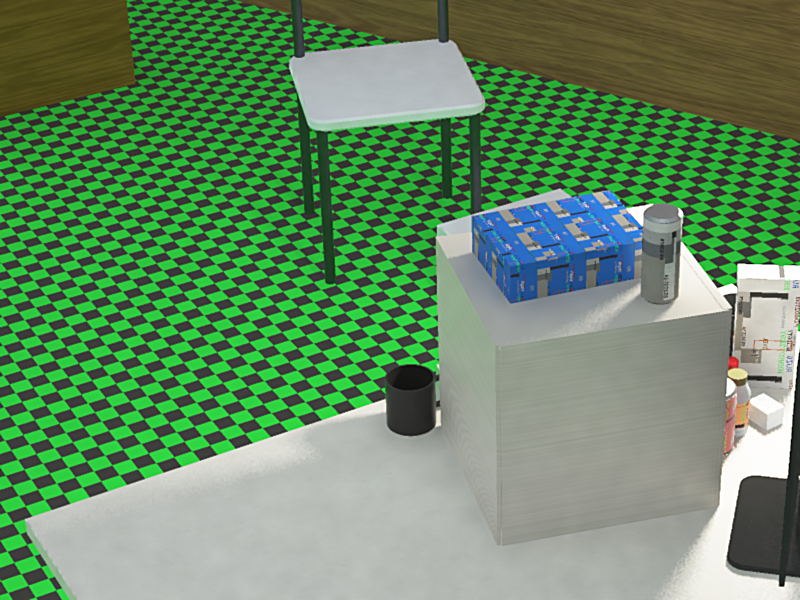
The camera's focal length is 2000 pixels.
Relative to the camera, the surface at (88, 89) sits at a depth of 607 cm.
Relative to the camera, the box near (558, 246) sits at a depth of 277 cm.
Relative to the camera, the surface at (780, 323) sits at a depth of 310 cm.
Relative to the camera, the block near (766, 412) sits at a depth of 305 cm.
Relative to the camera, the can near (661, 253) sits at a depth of 270 cm.
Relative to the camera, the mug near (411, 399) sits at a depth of 305 cm.
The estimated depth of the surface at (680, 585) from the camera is 275 cm.
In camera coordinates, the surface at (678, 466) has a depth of 285 cm.
